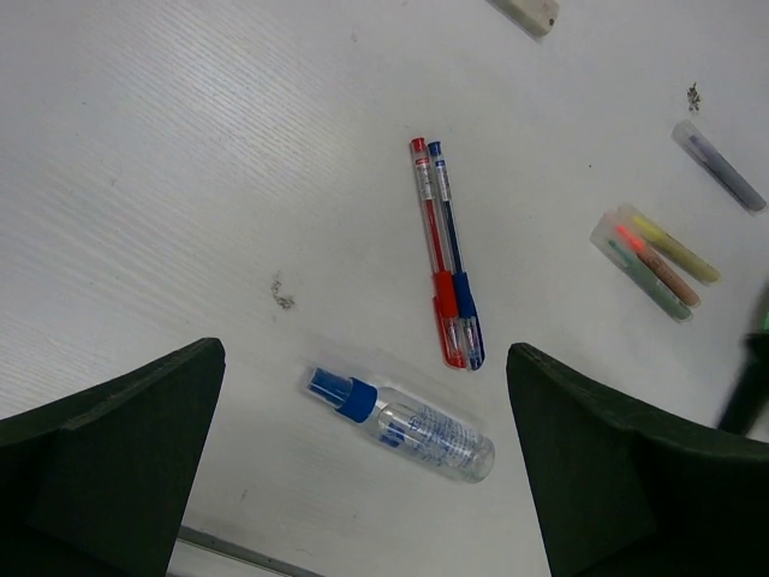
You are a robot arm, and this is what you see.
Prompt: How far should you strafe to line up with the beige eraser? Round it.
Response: right 11 centimeters

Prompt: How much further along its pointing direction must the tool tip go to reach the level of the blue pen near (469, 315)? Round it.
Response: 10 centimeters

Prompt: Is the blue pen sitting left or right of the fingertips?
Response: right

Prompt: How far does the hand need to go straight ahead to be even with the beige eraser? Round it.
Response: 25 centimeters

